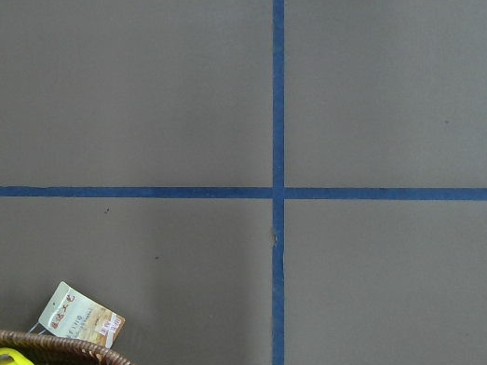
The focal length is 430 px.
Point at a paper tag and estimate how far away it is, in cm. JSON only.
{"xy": [72, 316], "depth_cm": 39.5}
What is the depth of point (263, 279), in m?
0.378
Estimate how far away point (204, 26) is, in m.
0.406
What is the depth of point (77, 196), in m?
0.414
